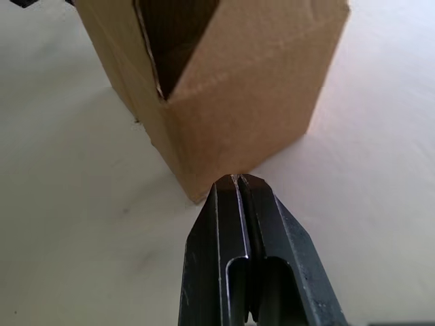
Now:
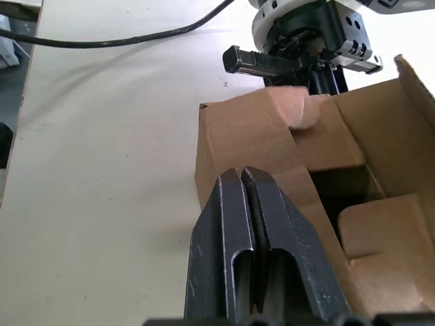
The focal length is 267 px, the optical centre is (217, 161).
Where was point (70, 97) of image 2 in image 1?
out of view
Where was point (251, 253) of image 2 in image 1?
on the gripper
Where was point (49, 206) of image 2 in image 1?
out of view
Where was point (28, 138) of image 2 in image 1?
out of view
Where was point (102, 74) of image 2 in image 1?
out of view
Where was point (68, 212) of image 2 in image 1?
out of view
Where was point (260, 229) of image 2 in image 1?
on the gripper
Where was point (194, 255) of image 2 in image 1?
on the gripper
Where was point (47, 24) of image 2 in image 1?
out of view
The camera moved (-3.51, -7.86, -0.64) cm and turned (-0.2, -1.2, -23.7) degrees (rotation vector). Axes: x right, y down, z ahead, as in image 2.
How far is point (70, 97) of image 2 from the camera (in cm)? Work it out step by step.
Match in image 1: out of view, so can't triangulate
Estimated depth ≈ 21.4 cm
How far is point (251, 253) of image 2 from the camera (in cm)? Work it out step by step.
Match in image 1: it moves with the camera, so can't triangulate
Estimated depth ≈ 6.1 cm
